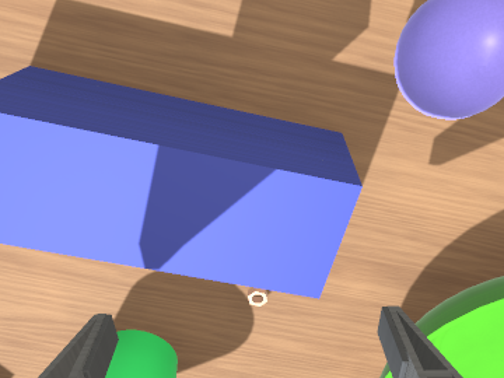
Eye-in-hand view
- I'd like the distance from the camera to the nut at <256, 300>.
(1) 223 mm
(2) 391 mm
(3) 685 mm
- (1)
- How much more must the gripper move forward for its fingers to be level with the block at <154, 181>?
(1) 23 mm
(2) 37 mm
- (1)
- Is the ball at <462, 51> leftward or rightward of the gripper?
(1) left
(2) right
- (2)
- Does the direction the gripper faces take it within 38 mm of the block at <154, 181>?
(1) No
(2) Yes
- (1)
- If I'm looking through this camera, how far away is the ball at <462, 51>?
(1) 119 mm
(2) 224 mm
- (1)
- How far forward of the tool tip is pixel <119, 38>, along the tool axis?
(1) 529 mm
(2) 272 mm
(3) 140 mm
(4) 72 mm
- (4)
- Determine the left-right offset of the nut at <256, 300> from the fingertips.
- Right by 3 mm
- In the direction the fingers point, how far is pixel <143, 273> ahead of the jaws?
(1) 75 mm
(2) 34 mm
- (1)
